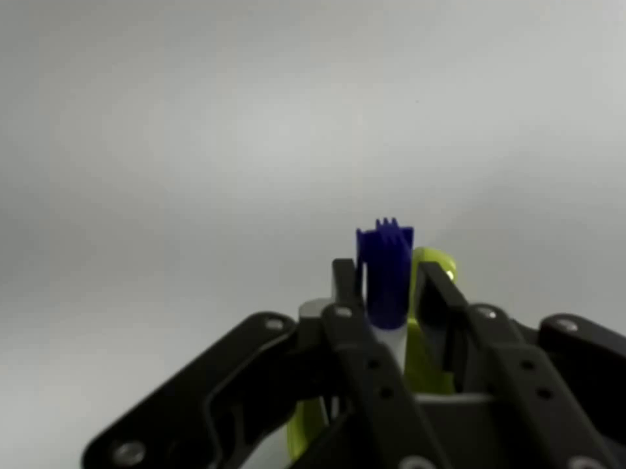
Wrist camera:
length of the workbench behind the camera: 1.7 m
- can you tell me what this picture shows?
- a black robot gripper seen from its own camera, with a few small colourful items around its fingers against a plain pale grey background.
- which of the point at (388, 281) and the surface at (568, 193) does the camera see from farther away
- the surface at (568, 193)
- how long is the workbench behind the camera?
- the workbench behind the camera is 1.7 m long.
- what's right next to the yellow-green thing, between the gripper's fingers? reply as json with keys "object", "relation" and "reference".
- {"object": "dark blue object", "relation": "next to", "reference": "yellow-green object"}
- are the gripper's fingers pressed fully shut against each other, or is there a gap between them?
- there's a gap between the fingers.
